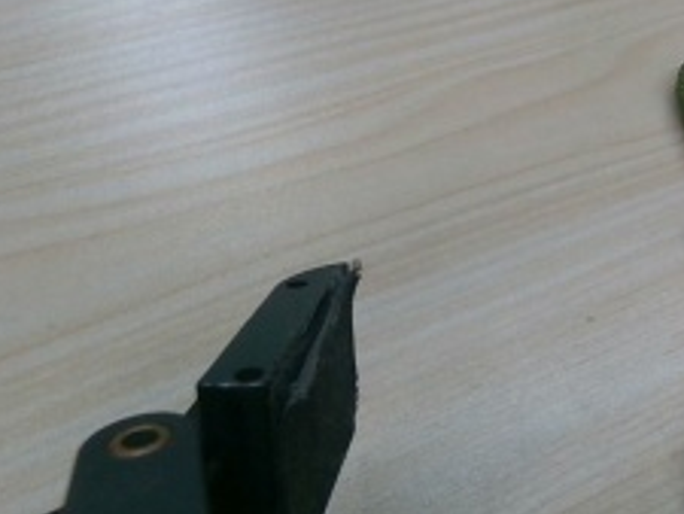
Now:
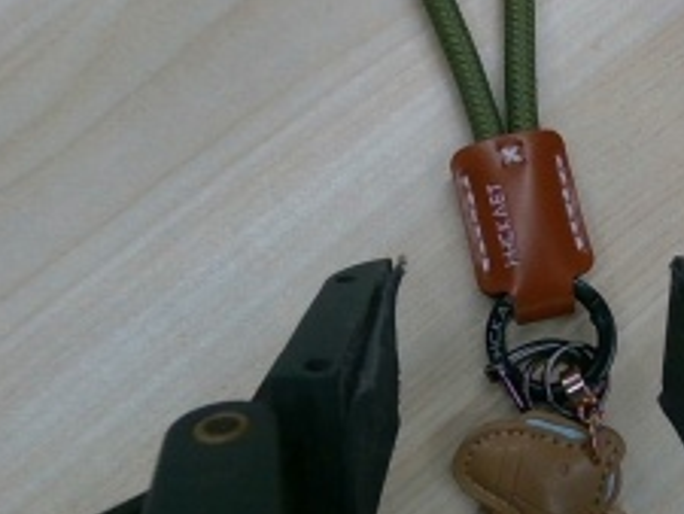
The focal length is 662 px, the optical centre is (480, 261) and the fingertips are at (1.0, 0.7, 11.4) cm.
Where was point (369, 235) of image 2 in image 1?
[622, 271]
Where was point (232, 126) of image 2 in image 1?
[520, 170]
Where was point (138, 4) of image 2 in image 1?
[465, 87]
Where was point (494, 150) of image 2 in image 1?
out of view
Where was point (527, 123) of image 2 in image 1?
out of view
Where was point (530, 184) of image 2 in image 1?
out of view
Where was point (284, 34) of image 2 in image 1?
[571, 123]
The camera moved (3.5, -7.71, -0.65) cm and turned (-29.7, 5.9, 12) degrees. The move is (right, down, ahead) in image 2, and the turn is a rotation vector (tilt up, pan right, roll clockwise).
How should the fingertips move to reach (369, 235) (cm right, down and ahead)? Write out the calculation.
In image 1: (622, 271)
Lens distortion: small
With the camera's turn undone = (622, 271) rotated by (29.7, -5.9, -12) degrees = (526, -126)
Parallax in y = -126 - 235 = -361 px
Pixels from centre = -126 - 261 = -387 px
Depth = (focal length * move down - pixels from centre * move ahead) / parallax = (662 * (-7.71) - (-387) * (-0.65)) / (-361) = (-5104.02 - 251.55) / (-361) = -5355.57 / (-361) = 14.8 cm
Right of the camera = (x - centre x) * depth / focal length = (369 - 480) * 14.8 / 662 = -2.5 cm
Down from the camera = (y - centre y) * depth / focal length = (235 - 261) * 14.8 / 662 = -0.6 cm
From the fingertips = (right, down, depth) - fingertips = (-2.5, -0.6, 14.8) - (1.0, 0.7, 11.4) = (-3.5, -1.3, 3.4) cm
If I closed now, would that point be between the fingertips? no
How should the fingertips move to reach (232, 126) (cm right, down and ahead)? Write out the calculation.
In image 1: (520, 170)
Lens distortion: small
With the camera's turn undone = (520, 170) rotated by (29.7, -5.9, -12) degrees = (384, -246)
Parallax in y = -246 - 126 = -372 px
Pixels from centre = -246 - 261 = -507 px
Depth = (focal length * move down - pixels from centre * move ahead) / parallax = (662 * (-7.71) - (-507) * (-0.65)) / (-372) = (-5104.02 - 329.55) / (-372) = -5433.57 / (-372) = 14.6 cm
Right of the camera = (x - centre x) * depth / focal length = (232 - 480) * 14.6 / 662 = -5.5 cm
Down from the camera = (y - centre y) * depth / focal length = (126 - 261) * 14.6 / 662 = -3.0 cm
From the fingertips = (right, down, depth) - fingertips = (-5.5, -3.0, 14.6) - (1.0, 0.7, 11.4) = (-6.5, -3.7, 3.2) cm
If I closed now, would that point be between the fingertips? no
